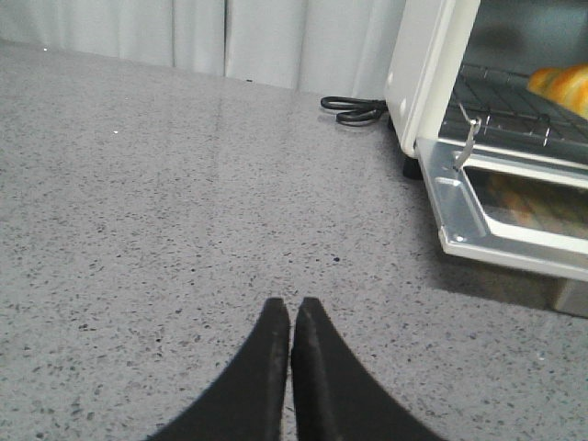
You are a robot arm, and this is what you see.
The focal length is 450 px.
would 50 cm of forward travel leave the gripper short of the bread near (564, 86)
nope
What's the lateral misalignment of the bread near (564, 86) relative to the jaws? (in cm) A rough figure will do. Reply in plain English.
23 cm to the right, approximately.
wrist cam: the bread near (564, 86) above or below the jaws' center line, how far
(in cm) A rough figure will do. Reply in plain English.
Estimate: 3 cm up.
